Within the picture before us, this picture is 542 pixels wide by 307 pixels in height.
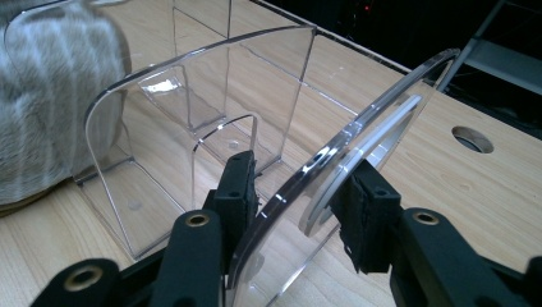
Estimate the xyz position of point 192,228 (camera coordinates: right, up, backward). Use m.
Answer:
(-0.018, -0.017, -0.065)

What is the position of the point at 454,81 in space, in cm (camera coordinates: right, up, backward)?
(120.3, 47.2, -180.5)

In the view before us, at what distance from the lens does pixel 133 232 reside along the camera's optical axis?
191mm

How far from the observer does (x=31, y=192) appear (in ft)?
0.625

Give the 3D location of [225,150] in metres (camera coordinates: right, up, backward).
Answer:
(-0.041, 0.003, -0.256)

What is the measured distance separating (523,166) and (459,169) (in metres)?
0.090

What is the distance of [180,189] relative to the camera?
0.222 m

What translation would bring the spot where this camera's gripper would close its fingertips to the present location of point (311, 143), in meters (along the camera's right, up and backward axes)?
(0.033, 0.016, -0.171)

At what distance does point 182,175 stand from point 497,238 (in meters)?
0.274

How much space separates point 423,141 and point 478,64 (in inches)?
67.01

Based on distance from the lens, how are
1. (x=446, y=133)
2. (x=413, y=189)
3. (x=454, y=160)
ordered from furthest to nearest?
(x=446, y=133) → (x=454, y=160) → (x=413, y=189)

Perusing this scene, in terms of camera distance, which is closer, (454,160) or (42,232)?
(42,232)

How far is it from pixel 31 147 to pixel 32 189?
3.3 centimetres

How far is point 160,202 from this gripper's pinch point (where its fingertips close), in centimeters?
13.8

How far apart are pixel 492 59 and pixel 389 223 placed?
6.569 feet

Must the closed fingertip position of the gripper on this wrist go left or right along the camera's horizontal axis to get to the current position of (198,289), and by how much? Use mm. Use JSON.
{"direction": "left", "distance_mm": 22}

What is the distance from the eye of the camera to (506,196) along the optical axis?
276mm

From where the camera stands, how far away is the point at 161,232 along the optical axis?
19.4 cm

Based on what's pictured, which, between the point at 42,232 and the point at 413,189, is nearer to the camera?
the point at 42,232

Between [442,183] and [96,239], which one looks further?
[442,183]

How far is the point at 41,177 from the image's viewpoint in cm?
19.3

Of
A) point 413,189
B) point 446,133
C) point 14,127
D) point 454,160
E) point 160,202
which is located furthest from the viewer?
point 446,133

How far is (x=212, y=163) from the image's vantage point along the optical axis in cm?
24.5

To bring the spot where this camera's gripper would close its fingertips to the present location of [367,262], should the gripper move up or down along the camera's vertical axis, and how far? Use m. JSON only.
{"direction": "down", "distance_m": 0.025}

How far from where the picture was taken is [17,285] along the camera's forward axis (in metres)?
0.158

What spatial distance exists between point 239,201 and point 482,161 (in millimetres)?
343

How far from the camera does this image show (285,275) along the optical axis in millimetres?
182
